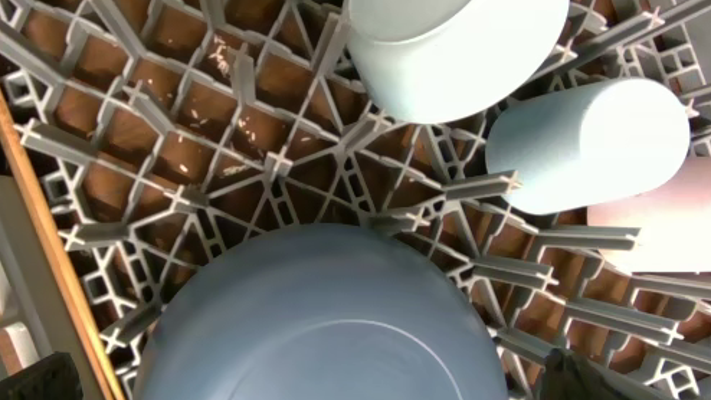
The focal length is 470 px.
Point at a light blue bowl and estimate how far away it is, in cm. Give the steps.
Pixel: (456, 36)
Endpoints: (347, 44), (553, 44)
Apparent size = 553 − 347 = 206 px
Actual size ≈ 10.1 cm
Depth = focal length × actual size / apparent size = 470 × 10.1 / 206 = 23.0 cm
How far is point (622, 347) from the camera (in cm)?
31.9
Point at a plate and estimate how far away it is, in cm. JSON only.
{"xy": [320, 367], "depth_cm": 20.5}
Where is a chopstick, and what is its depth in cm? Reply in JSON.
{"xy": [39, 223], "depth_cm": 28.2}
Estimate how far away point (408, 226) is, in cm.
29.3
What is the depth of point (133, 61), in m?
0.295
